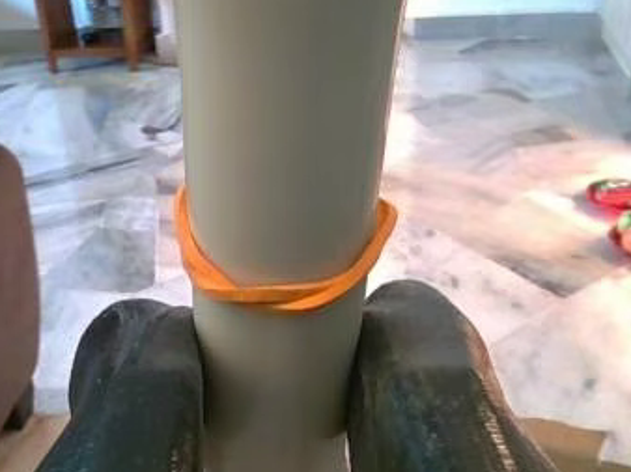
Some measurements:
1. Depth to the broom handle near x=277, y=122, please. Give it in inches. Just the number.
3
2. What distance separates the broom handle near x=277, y=122 from point x=241, y=446? Give it in inches. Just the number.
2
3. camera to point x=392, y=13 distance pls
Give it in inches. Just the number.
3
4. is point x=249, y=60 further away than 2 inches from cam
(Y/N)
Y
